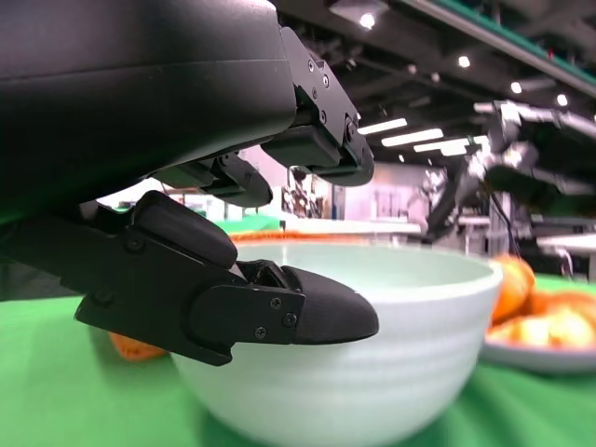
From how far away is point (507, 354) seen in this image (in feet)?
0.88

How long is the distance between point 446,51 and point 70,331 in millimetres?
5557

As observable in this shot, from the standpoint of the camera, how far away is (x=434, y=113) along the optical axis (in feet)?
19.82

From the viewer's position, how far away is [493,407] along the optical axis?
0.22 meters

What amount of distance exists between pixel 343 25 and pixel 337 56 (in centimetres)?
57.3

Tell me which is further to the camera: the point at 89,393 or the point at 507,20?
the point at 507,20

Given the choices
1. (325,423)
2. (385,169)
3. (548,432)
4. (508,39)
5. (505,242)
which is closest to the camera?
(325,423)

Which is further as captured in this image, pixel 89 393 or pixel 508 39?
pixel 508 39

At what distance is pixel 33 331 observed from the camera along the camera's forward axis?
35.5cm

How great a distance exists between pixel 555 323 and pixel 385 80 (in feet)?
19.05

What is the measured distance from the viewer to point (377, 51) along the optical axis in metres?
4.98

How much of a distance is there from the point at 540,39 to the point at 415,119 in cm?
191.8

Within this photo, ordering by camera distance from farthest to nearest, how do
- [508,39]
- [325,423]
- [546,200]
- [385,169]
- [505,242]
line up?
[385,169] → [508,39] → [505,242] → [546,200] → [325,423]

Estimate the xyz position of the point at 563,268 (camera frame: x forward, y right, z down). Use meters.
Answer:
(2.451, 1.768, 0.302)

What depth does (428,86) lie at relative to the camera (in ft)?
18.74

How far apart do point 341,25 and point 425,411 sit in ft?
15.74

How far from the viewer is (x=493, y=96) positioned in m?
5.93

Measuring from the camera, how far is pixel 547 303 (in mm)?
317

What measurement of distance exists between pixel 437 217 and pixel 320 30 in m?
3.48

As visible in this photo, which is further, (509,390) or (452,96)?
(452,96)

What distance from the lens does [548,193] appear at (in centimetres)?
27.9

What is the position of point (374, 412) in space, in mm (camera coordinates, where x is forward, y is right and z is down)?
(144, 28, 75)

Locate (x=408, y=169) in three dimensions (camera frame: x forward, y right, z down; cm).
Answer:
(583.8, 166.9, -87.1)
